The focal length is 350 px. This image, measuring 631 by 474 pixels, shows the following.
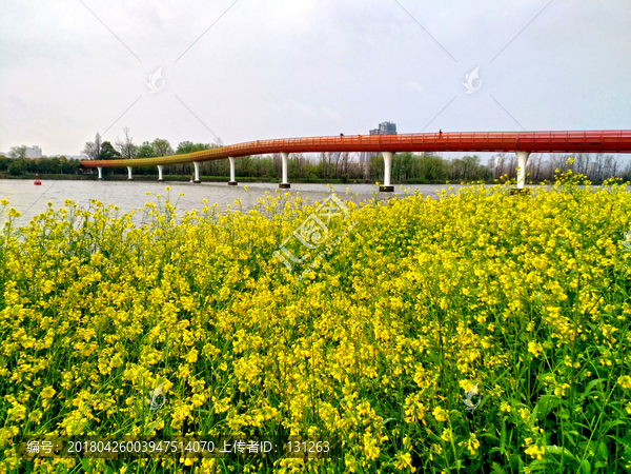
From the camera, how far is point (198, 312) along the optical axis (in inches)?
140

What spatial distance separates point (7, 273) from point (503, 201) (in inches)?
360

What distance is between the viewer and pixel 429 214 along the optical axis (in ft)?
27.3

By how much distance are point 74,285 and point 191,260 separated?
158cm

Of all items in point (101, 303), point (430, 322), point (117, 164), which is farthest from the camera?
point (117, 164)

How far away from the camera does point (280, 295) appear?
4059 millimetres

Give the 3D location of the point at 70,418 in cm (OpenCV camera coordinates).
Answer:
(-149, 110, 211)

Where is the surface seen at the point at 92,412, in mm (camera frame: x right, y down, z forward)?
(-1640, 1285, 2543)

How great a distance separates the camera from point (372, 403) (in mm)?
2436

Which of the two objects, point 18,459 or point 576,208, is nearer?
point 18,459

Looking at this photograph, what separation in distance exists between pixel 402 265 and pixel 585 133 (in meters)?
30.9

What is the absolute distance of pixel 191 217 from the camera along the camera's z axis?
7426 millimetres

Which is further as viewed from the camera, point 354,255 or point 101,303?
point 354,255

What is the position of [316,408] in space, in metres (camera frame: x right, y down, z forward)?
(0.00, 1.12, 2.27)

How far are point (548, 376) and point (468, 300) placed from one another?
1.59m

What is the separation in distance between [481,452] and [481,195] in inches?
342

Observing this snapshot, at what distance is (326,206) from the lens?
9742mm

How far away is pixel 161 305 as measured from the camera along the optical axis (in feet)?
12.6

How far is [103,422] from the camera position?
95.4 inches

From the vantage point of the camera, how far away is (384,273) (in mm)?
4836

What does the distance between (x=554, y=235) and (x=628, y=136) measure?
97.9 ft

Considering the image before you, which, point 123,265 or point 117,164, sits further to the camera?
point 117,164

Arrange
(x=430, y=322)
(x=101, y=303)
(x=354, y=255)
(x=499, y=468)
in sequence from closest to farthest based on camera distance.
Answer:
(x=499, y=468), (x=430, y=322), (x=101, y=303), (x=354, y=255)
